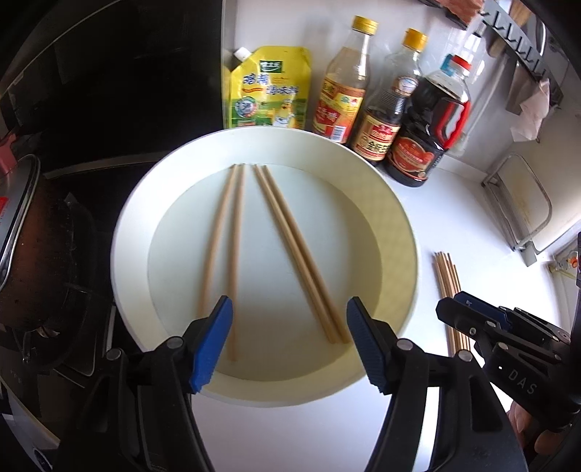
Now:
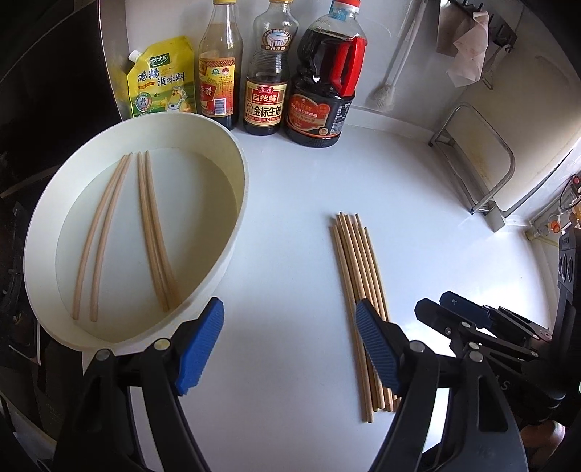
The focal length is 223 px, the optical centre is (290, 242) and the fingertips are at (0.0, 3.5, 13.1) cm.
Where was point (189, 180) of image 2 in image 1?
[325, 208]
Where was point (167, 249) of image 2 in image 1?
[322, 276]
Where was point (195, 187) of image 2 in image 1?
[334, 216]
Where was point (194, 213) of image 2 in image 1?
[340, 243]
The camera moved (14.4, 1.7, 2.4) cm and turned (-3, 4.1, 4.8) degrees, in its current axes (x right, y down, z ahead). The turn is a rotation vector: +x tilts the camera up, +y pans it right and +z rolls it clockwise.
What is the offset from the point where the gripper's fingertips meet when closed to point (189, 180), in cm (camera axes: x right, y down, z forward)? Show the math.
Same point in image 1: (325, 208)
Lens distortion: too large to triangulate
Depth ≈ 24.7 cm
Right of the camera ≈ -12.5 cm
Down from the camera ≈ -7.7 cm
Offset = (right, down, depth) - fingertips = (-12.5, -7.7, 24.7) - (0.0, 3.5, 13.1) = (-12.5, -11.2, 11.6) cm
Between the fingers? no
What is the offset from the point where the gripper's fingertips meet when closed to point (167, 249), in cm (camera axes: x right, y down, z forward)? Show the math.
Same point in image 1: (322, 276)
Lens distortion: too large to triangulate
Depth ≈ 20.4 cm
Right of the camera ≈ -12.6 cm
Down from the camera ≈ 0.7 cm
Offset = (right, down, depth) - fingertips = (-12.6, 0.7, 20.4) - (0.0, 3.5, 13.1) = (-12.6, -2.8, 7.3) cm
Between the fingers? no
